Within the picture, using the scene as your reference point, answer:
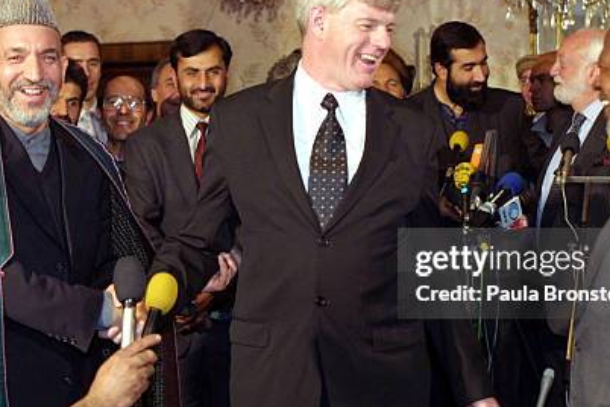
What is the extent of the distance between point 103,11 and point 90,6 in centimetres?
11

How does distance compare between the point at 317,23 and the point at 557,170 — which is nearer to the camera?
the point at 317,23

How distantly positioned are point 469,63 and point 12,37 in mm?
3140

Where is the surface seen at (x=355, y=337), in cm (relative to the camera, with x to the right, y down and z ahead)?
(12, 32, 313)

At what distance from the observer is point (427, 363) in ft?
10.6

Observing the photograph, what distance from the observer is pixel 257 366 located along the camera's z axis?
3172 millimetres

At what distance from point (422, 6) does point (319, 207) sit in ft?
18.2

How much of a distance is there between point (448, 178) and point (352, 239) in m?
1.33

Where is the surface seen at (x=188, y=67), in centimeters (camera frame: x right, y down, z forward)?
(-46, -54, 524)

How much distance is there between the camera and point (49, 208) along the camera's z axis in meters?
3.34

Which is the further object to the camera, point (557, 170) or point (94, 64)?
point (94, 64)

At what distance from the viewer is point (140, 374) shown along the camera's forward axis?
243cm

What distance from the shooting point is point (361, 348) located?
10.2ft

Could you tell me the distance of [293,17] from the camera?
28.6 ft

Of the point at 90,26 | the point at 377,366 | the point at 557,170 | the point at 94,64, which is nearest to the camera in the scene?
the point at 377,366

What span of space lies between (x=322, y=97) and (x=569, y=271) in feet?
5.01

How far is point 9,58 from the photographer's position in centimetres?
334

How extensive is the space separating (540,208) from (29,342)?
2290 mm

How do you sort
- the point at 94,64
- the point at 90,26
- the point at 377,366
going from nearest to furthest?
the point at 377,366
the point at 94,64
the point at 90,26

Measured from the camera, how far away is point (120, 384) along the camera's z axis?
2388mm

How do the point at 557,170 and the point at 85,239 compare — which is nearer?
the point at 85,239

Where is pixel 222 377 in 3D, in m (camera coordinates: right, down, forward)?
(-0.30, 0.63, 4.82)

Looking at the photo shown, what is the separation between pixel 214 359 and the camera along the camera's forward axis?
4.78 metres
